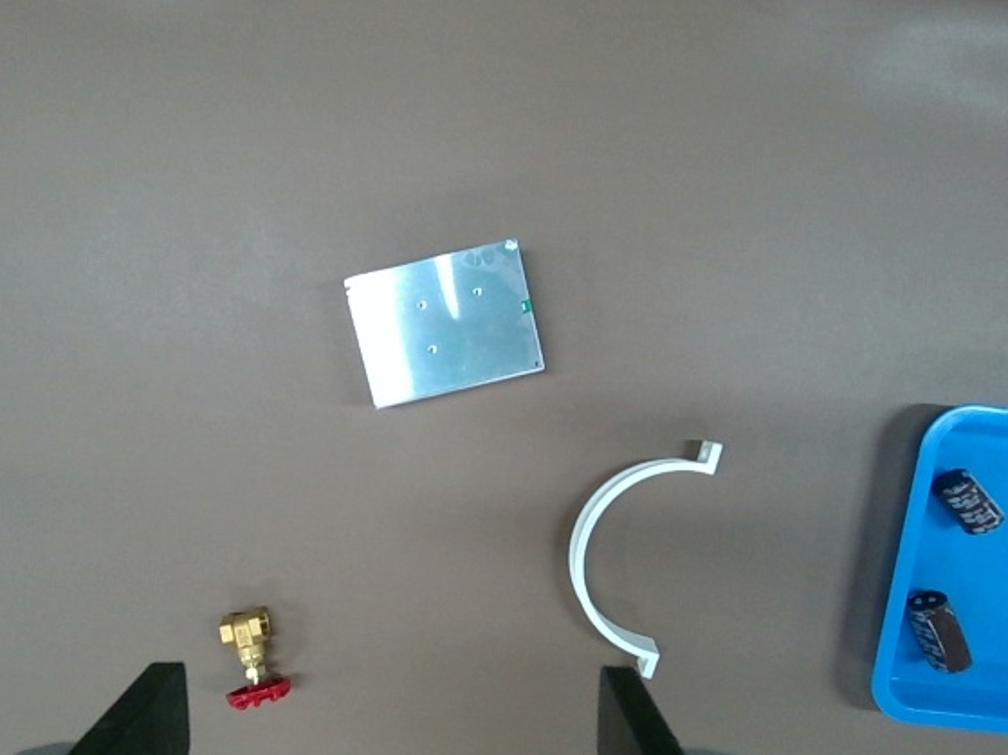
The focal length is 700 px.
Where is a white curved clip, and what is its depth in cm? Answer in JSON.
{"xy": [705, 463], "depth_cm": 54.4}
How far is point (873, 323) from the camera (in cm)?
55.4
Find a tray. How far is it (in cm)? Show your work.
Pixel: (965, 566)
Edges: (940, 417), (940, 725)
Size in the image = 725 - 417 = 308 px
True size ~ 25.5 cm
Depth = focal length * true size / size in the image = 700 * 25.5 / 308 = 58.0 cm
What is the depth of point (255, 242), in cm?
54.6
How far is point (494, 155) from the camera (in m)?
0.537
